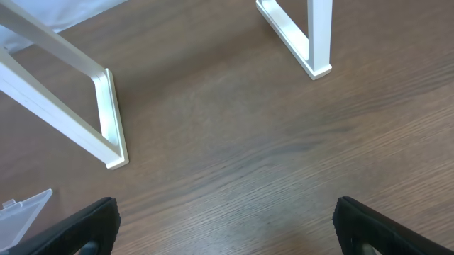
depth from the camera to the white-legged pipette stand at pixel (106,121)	0.317 meters.
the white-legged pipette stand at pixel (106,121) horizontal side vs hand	Left.
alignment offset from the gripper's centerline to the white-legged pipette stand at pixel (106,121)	Left 0.167 meters / down 0.067 meters.
